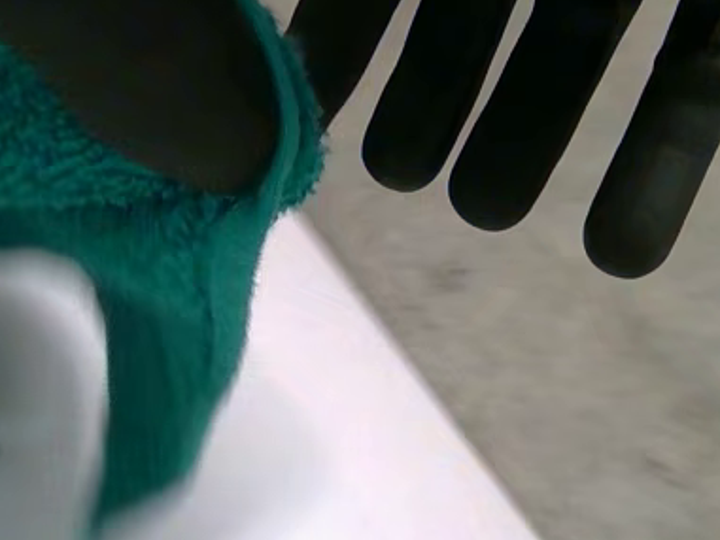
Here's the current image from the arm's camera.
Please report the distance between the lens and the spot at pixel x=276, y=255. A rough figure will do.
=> approx. 55 centimeters
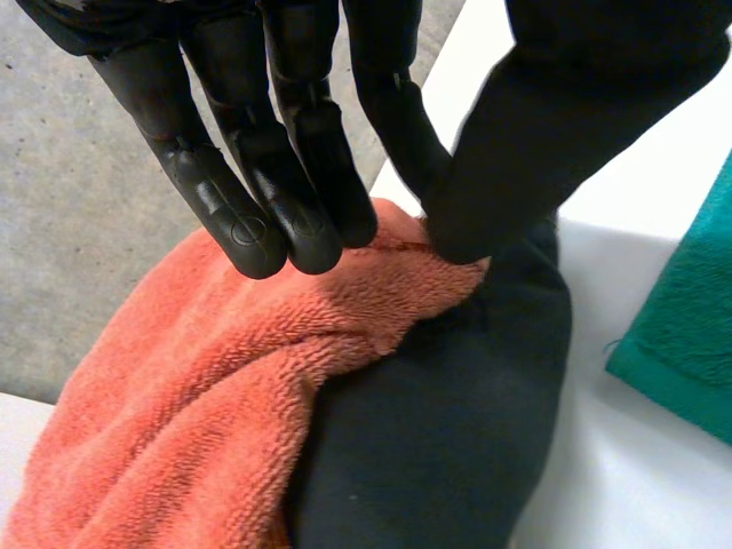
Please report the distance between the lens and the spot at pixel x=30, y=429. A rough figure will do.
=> approx. 49 centimeters
